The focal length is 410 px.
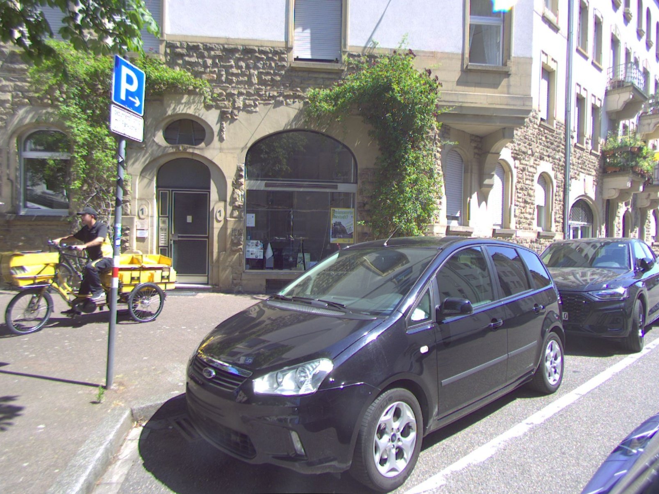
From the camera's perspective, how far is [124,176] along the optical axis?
352 inches

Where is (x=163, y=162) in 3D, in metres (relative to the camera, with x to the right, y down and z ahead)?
(-4.01, -1.97, 9.60)

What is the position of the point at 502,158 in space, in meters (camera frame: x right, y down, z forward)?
(5.33, -2.64, 13.00)

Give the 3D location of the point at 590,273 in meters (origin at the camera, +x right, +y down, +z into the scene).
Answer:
(3.90, 0.39, 6.40)

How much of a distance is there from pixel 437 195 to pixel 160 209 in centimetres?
670

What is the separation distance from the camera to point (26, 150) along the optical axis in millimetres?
9082

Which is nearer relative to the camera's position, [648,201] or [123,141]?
[123,141]

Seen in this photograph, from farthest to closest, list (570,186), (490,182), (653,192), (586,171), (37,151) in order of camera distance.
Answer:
(653,192) > (586,171) > (570,186) > (490,182) > (37,151)

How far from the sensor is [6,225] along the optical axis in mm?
8848

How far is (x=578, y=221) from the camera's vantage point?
59.2 feet

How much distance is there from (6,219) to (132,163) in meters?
3.03

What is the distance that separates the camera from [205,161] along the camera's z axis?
958 cm

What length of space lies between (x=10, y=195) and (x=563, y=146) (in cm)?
1749

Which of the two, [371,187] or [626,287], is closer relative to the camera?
[626,287]

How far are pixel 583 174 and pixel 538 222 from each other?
466 centimetres

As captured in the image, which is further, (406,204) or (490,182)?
(490,182)

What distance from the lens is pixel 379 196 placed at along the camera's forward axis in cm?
973

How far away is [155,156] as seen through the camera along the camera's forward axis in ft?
30.8

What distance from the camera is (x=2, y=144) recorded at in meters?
8.83

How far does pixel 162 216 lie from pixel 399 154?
584 cm

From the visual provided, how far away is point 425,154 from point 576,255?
3900mm

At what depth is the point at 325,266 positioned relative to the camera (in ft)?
13.6

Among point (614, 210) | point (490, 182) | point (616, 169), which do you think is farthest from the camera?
point (614, 210)
